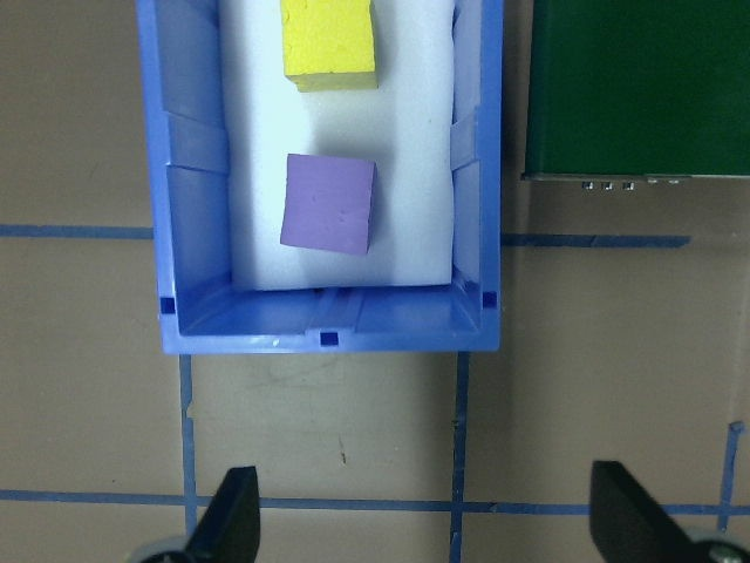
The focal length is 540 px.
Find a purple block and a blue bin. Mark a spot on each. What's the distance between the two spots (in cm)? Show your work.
Purple block: pixel (329, 203), depth ≈ 35.5 cm
Blue bin: pixel (189, 176), depth ≈ 33.8 cm
Offset across the image ≈ 8.7 cm
Depth offset = 35.5 - 33.8 = 1.7 cm
Straight-line distance = sqrt(offset across the image^2 + depth offset^2) = sqrt(8.7^2 + 1.7^2) = 8.9 cm
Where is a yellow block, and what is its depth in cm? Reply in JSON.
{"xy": [329, 40], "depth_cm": 33.8}
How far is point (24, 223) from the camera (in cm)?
45.3
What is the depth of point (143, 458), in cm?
48.4
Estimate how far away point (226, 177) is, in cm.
40.8
